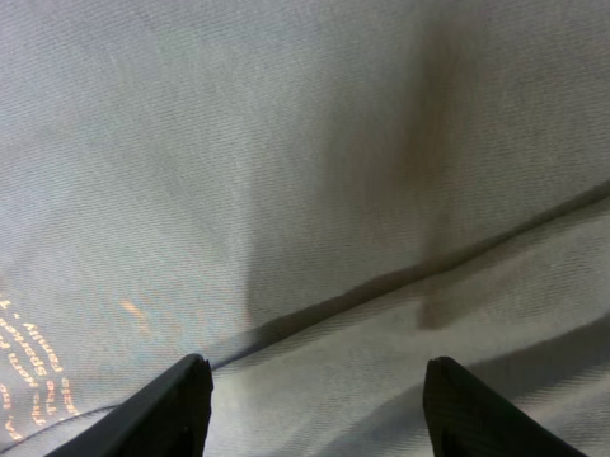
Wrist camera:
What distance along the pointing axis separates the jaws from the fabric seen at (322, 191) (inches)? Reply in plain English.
Ignoring sideways offset, the fabric seen at (322, 191) is ahead of the fingertips along the approach axis by 1.1 in.
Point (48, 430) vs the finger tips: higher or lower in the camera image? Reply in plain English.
Point (48, 430) is lower in the camera image.
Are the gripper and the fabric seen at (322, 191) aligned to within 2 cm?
no
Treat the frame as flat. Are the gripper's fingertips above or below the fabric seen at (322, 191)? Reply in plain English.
In the frame, the gripper's fingertips are below the fabric seen at (322, 191).
